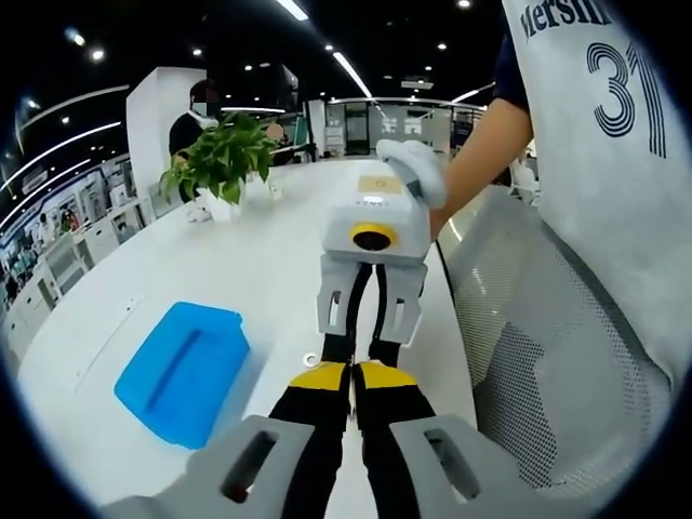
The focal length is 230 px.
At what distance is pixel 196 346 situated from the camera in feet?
0.79

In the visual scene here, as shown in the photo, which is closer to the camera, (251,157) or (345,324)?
(345,324)

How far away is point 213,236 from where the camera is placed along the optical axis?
1.819ft

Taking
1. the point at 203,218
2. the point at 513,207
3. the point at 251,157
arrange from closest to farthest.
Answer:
1. the point at 513,207
2. the point at 251,157
3. the point at 203,218

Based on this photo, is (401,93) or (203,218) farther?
(401,93)

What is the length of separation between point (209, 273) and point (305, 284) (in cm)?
21.9

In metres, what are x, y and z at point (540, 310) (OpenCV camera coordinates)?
(0.214, 0.056, 0.184)

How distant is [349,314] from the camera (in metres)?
0.17

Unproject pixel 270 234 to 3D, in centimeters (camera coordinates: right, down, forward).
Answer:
(-19.2, -6.5, 53.3)

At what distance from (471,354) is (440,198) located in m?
0.22

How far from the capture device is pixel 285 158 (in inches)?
69.53

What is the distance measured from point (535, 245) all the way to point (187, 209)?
1246 mm

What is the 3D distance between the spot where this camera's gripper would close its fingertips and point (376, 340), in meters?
0.04

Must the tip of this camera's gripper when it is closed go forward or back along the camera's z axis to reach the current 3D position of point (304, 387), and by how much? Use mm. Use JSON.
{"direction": "back", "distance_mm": 34}

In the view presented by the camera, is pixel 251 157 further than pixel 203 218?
No

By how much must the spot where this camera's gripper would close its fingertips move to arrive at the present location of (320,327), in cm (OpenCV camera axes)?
(-2.5, -0.8, 5.0)

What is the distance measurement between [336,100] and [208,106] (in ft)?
16.73

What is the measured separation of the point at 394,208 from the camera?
0.12 metres

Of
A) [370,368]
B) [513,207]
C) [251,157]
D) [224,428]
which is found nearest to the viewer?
[370,368]

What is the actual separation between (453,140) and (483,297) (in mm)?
6062

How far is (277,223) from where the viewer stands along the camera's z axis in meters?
0.59

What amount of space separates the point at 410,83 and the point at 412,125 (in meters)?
1.16

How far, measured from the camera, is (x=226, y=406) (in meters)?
0.18

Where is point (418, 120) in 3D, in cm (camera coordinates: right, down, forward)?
(177.6, -356.3, 480.6)

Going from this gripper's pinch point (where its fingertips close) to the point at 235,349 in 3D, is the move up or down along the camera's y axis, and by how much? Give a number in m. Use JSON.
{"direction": "down", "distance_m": 0.040}

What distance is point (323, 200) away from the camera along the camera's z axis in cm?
73.8

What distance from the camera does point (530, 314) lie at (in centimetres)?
19.5
